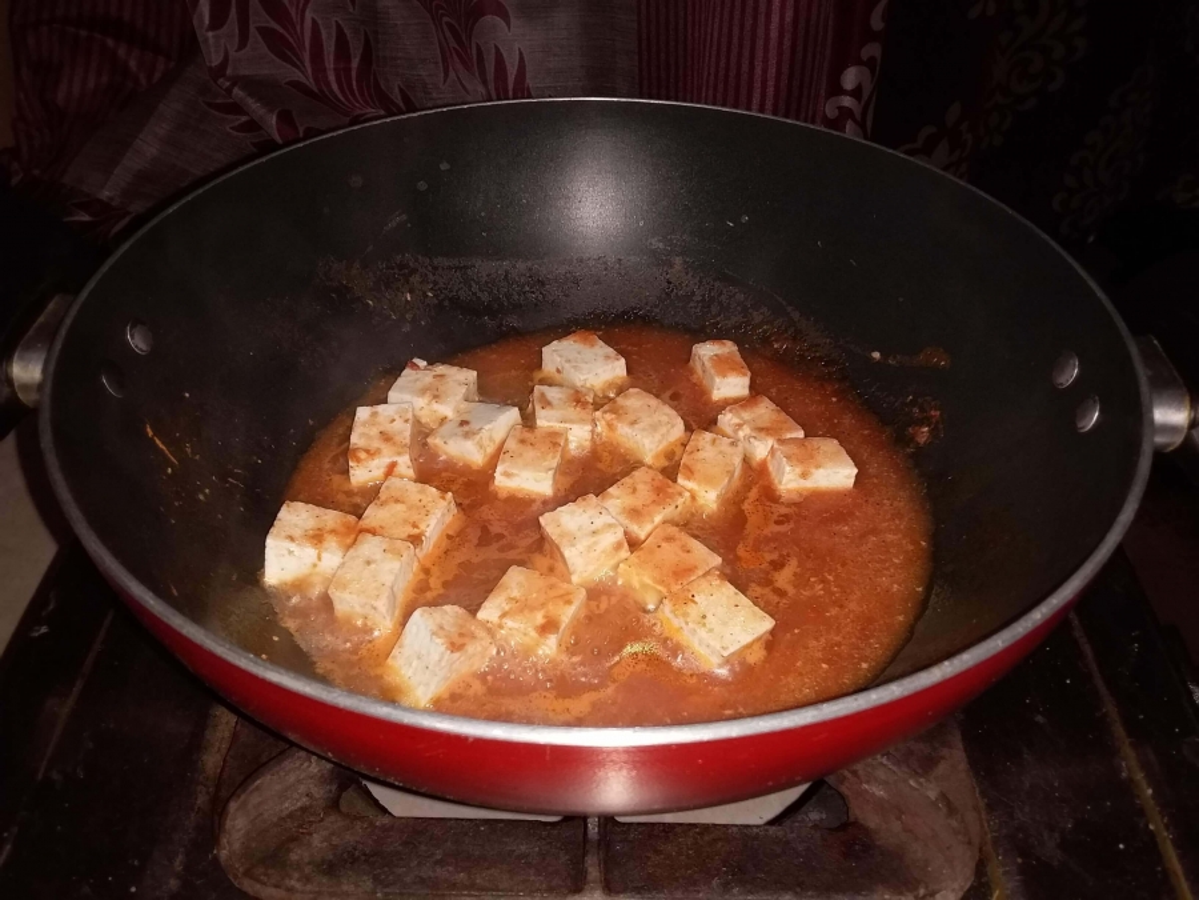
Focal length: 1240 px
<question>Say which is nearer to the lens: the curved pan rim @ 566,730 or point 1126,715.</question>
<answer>Should be the curved pan rim @ 566,730.</answer>
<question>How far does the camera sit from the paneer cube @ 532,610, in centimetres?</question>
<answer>Around 37.6 cm.</answer>
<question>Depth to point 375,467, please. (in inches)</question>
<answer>17.0 in.</answer>
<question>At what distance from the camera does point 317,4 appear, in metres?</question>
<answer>I'd estimate 0.513 m.</answer>
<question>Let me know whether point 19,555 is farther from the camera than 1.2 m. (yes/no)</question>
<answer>No.</answer>
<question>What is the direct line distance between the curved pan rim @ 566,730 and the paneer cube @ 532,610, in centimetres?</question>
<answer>About 11.3 cm apart.</answer>
